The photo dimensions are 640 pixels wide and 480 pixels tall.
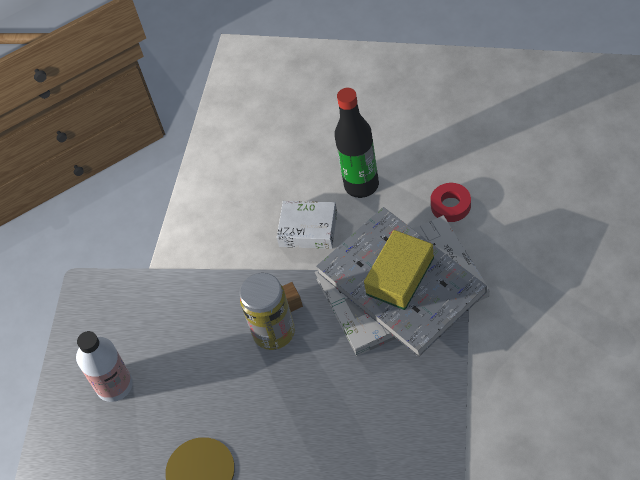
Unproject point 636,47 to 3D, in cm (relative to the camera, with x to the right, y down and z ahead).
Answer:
(88.3, -53.7, 327.4)

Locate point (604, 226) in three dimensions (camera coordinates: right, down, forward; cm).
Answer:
(45.7, -2.2, 188.4)

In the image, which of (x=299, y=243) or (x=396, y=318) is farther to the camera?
(x=299, y=243)

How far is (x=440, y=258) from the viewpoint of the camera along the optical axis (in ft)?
6.025

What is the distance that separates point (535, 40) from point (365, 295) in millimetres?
1740

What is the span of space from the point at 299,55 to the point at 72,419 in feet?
2.604

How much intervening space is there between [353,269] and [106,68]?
1.224 m

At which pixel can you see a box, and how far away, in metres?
[307,224], 1.924 metres

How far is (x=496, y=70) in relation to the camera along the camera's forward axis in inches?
82.35

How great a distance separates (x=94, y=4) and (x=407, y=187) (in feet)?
3.766

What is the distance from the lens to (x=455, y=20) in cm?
341.7

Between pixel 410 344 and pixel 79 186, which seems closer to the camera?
pixel 410 344

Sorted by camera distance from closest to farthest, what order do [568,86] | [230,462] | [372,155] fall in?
1. [230,462]
2. [372,155]
3. [568,86]

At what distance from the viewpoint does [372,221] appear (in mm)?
1891

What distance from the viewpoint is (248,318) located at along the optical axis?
69.48 inches

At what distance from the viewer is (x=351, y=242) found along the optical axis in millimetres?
1874

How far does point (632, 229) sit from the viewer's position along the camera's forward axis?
187.5cm

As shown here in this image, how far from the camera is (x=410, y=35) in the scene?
3407 millimetres
